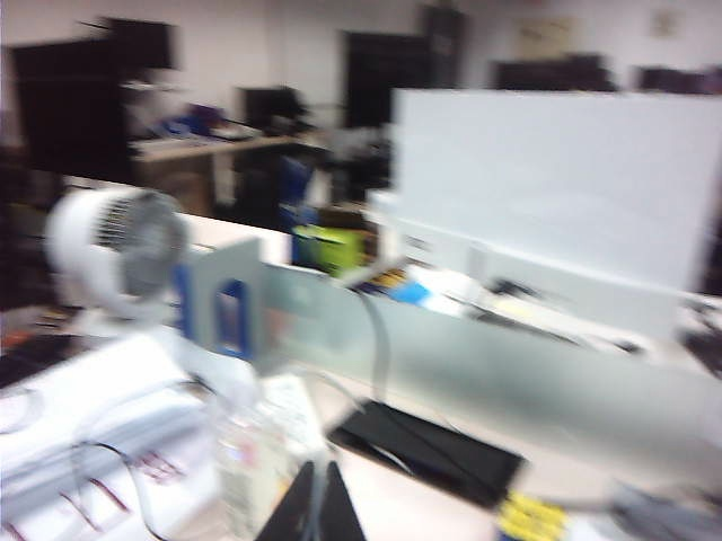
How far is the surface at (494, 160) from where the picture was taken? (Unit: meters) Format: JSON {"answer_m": 0.803}
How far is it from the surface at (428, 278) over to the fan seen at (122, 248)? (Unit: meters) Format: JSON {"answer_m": 0.628}
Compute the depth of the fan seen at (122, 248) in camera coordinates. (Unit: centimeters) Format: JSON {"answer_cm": 88.2}
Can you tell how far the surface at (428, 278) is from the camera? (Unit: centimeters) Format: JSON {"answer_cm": 116.6}
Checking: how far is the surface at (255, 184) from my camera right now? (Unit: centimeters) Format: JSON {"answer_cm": 370.4}
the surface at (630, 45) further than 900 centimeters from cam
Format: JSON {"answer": false}
